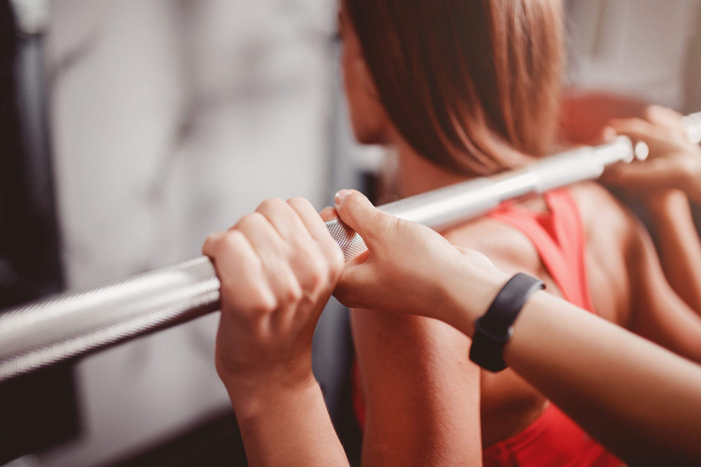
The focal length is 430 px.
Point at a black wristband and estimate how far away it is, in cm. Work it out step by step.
Pixel: (501, 321)
Edges: (478, 364), (526, 273)
Apparent size = √((526 − 478)² + (364 − 273)²) = 103 px
Physical size ≈ 5.5 cm
Distance from the camera = focal length × physical size / apparent size = 430 × 5.5 / 103 = 23.0 cm
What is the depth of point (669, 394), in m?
0.21
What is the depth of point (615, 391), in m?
0.21
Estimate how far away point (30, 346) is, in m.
0.20
